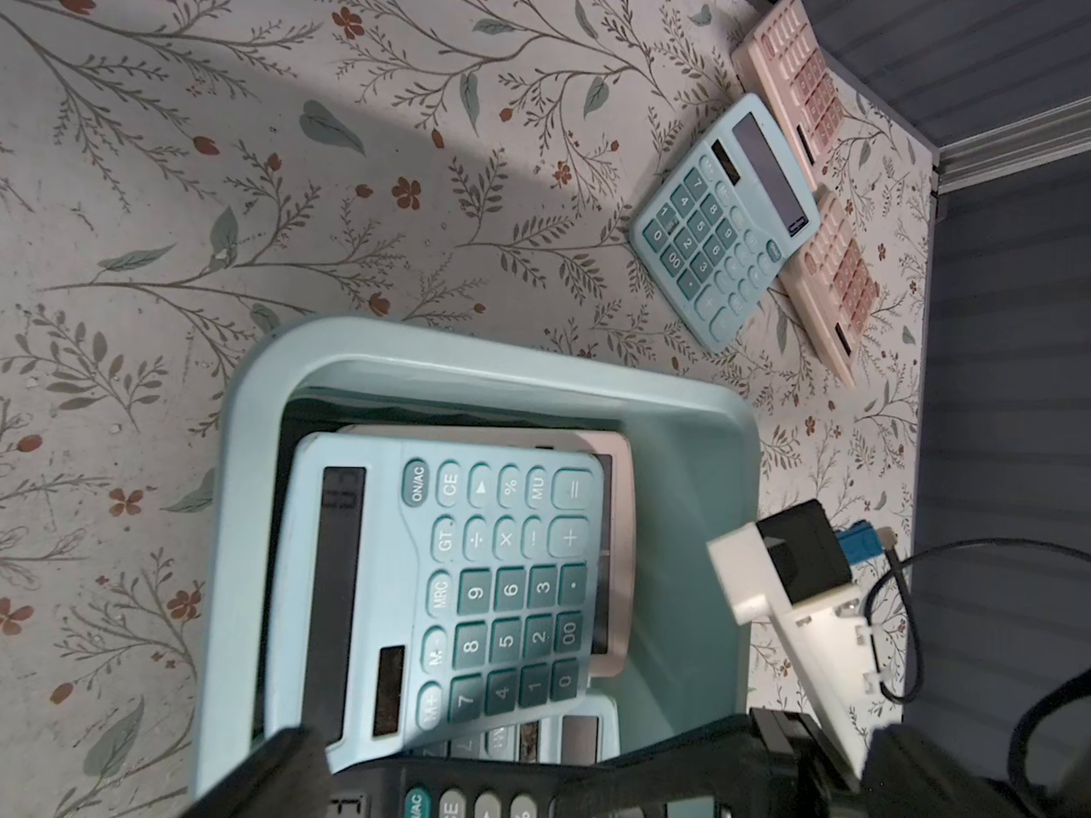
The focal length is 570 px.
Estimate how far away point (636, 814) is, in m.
0.202
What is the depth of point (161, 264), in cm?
25.2
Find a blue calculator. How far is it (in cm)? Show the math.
Pixel: (727, 221)
Edge pixels: (667, 298), (790, 146)
Span in the image = √((790 − 667)² + (298 − 146)²) = 196 px
Actual span ≈ 15.1 cm
Depth = focal length × actual span ÷ span in the image = 570 × 15.1 ÷ 196 = 43.9 cm
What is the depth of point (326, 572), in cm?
20.7
